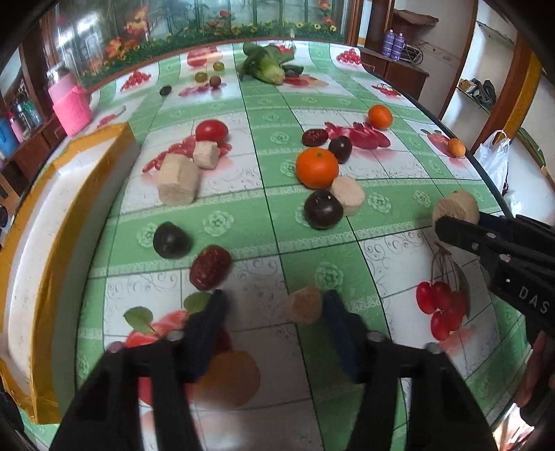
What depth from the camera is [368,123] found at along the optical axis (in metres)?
0.238

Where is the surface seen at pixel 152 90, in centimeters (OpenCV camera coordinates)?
(-26.3, -32.1, 32.2)

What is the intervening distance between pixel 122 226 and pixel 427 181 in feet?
1.014

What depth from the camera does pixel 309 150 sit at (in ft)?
0.512

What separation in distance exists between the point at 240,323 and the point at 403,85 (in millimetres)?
1628

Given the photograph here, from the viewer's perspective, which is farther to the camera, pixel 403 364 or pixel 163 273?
pixel 163 273

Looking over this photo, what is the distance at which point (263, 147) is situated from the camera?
0.645 feet

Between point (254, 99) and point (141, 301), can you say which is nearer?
point (141, 301)

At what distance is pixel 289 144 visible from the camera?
0.200 meters

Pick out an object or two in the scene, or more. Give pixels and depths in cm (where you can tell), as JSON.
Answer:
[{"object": "red date", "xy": [210, 267], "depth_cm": 11.9}, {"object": "pink container", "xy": [71, 108]}, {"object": "tomato", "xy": [212, 131], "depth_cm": 17.7}]

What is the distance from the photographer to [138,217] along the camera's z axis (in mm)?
154

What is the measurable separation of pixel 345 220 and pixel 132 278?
6.46 inches

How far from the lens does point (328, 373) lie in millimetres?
103

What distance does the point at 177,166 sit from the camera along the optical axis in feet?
0.469

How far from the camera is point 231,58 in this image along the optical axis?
1.214 ft

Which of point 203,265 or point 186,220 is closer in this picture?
point 203,265

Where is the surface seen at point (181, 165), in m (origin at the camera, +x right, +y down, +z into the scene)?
(-0.070, -0.056, 0.145)

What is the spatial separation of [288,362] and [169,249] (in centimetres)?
10.0
